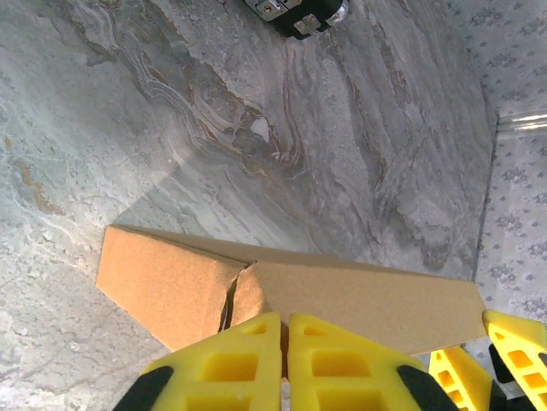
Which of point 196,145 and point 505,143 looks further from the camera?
point 505,143

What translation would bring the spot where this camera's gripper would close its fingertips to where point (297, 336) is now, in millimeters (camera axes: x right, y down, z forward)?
(3, -6, -18)

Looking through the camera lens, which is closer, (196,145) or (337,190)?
(196,145)

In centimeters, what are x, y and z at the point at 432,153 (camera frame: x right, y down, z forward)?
(24.4, -8.2, 52.4)

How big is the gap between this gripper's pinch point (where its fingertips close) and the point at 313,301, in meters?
0.027

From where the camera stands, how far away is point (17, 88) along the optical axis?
175 mm

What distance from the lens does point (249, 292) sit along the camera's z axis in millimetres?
106

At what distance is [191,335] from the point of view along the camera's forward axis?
0.399ft

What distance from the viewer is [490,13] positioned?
1.908 ft

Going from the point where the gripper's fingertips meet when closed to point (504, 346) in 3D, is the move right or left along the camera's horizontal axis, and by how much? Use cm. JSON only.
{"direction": "right", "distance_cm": 14.6}

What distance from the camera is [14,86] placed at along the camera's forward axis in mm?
174

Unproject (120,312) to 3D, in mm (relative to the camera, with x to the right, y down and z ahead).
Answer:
(-100, 68, 212)

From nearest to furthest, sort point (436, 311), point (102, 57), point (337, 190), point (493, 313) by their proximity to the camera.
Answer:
point (436, 311), point (102, 57), point (493, 313), point (337, 190)

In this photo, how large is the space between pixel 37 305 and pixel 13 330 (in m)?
0.015

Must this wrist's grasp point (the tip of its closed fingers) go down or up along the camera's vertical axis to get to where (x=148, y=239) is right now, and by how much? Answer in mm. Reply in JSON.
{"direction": "up", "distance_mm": 19}

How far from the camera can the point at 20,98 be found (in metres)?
0.176

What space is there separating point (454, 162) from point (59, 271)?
60.1 centimetres

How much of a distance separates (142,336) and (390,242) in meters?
0.325

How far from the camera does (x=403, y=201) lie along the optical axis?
0.463 m

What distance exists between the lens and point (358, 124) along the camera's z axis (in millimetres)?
385

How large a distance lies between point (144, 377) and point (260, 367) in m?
0.021

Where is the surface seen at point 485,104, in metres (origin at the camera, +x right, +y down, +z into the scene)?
(0.438, -0.213, 0.701)

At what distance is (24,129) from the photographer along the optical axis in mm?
177

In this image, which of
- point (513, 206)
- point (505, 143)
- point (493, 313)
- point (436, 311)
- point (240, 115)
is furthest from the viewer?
point (505, 143)

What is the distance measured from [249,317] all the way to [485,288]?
77.9cm

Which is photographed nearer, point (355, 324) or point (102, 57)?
point (355, 324)

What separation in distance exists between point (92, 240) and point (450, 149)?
566mm
